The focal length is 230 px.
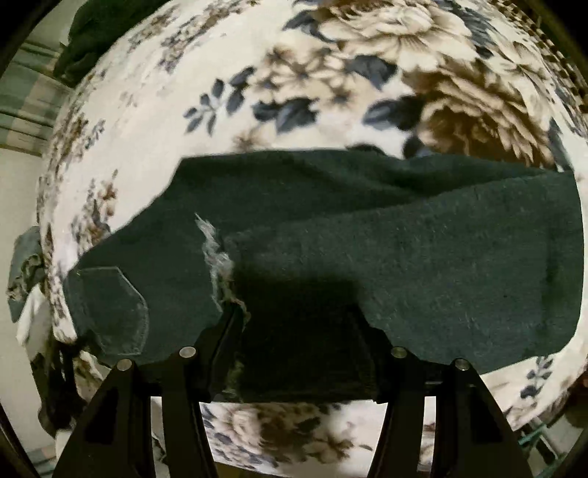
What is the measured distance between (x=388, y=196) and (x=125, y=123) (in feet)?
1.194

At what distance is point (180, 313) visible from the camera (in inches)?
6.82

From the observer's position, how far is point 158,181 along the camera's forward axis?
19.5 centimetres

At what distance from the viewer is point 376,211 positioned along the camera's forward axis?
13.1 centimetres

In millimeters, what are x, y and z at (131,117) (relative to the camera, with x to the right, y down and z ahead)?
(-237, -193, 226)

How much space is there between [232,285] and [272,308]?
32 millimetres

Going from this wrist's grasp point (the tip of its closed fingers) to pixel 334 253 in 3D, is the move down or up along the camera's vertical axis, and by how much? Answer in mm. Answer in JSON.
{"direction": "up", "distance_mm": 33}

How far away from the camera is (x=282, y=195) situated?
0.148 m

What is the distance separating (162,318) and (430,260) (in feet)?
0.731

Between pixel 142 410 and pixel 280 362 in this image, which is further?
pixel 280 362

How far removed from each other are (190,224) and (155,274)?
64mm

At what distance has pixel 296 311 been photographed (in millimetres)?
143

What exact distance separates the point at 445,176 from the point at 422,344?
0.113 meters

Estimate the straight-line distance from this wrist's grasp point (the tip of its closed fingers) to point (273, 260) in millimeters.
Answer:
35

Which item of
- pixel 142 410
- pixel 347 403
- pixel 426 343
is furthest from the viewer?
pixel 347 403

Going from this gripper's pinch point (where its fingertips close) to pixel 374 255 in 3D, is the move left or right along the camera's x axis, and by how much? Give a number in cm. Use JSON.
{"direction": "right", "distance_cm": 4.8}

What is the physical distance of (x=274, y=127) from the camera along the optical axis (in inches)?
6.35

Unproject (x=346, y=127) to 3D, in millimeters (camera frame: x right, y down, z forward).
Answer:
(39, -90, 146)

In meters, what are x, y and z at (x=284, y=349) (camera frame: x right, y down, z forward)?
(-0.005, 0.069, 0.143)

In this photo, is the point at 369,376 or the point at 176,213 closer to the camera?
the point at 369,376

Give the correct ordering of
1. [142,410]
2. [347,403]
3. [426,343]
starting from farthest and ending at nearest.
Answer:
[347,403], [426,343], [142,410]

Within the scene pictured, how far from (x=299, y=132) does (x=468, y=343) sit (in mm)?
200

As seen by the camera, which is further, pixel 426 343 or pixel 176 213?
pixel 176 213

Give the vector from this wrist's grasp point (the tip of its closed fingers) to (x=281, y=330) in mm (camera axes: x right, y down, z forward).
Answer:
(-9, 18, 16)

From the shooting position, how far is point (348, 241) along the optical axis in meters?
0.134

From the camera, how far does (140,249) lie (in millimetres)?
185

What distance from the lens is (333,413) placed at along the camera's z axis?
167 mm
